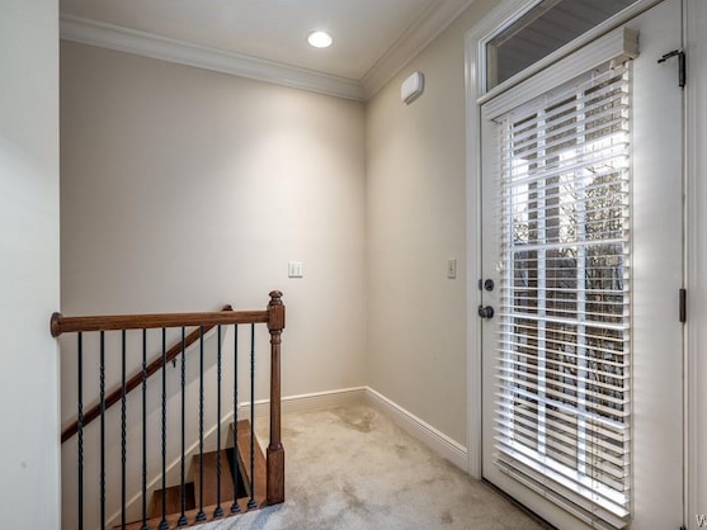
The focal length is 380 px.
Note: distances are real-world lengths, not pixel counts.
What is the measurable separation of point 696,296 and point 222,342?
8.47 feet

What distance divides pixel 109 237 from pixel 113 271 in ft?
0.74

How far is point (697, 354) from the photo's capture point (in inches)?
46.8

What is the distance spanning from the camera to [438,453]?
2286 millimetres

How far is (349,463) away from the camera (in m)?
2.19

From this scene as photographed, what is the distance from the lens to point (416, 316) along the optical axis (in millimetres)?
2573

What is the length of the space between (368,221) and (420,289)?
0.94 m

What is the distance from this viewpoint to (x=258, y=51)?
274 centimetres

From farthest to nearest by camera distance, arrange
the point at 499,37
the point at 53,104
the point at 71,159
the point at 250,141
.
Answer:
the point at 250,141 > the point at 71,159 > the point at 499,37 > the point at 53,104

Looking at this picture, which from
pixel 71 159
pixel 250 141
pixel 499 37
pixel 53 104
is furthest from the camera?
pixel 250 141

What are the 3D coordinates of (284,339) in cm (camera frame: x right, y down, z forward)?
(-53, 58, 296)

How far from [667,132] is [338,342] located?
2.46 m

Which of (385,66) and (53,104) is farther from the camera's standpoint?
(385,66)

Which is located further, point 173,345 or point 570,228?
point 173,345

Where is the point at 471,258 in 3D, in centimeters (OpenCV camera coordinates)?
(63, -4, 206)

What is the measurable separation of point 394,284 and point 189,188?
5.33 feet

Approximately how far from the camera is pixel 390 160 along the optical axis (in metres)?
2.89

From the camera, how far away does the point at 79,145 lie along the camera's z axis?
2.43 meters

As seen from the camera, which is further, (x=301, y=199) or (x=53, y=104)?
(x=301, y=199)

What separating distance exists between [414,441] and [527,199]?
5.42 feet

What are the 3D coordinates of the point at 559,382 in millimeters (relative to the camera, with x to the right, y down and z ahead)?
(853, 488, 1602)

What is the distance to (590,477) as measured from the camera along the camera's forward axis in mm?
1475

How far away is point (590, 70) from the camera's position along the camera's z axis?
1.49 metres
